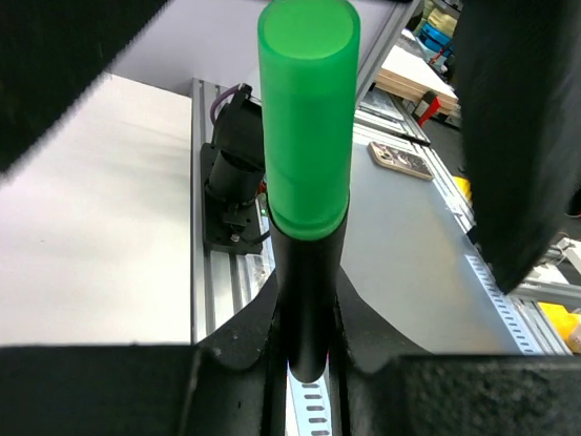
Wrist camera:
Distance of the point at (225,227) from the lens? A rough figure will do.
Around 50 centimetres.
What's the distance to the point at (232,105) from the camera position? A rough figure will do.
Roughly 43 centimetres from the viewpoint.
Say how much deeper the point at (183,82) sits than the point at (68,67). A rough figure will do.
68 centimetres farther.
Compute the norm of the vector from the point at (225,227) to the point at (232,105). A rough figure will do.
~14 centimetres
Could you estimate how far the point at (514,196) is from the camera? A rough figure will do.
Roughly 5 centimetres.
